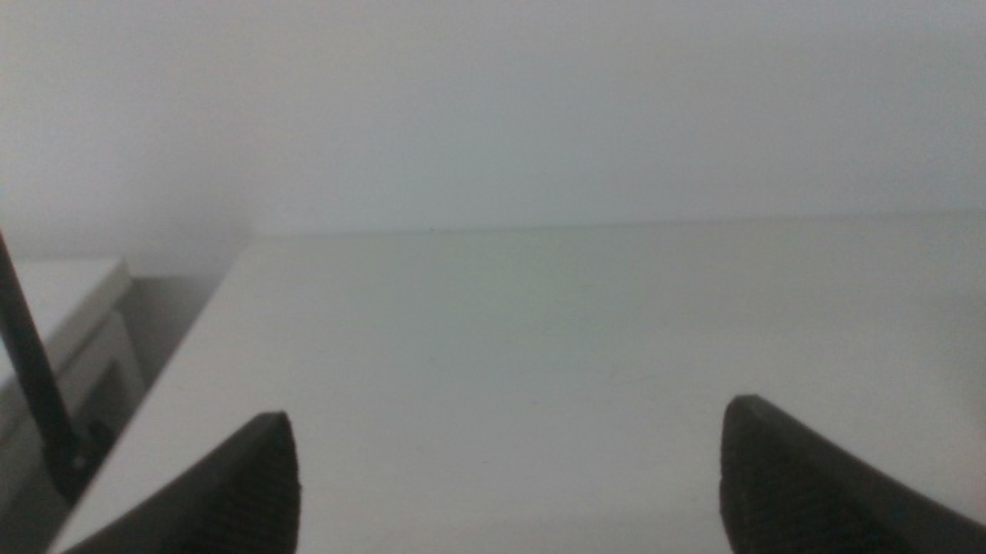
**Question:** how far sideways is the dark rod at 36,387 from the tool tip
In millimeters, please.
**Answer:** 283mm to the left

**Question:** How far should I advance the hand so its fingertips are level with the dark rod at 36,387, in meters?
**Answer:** 0.276m

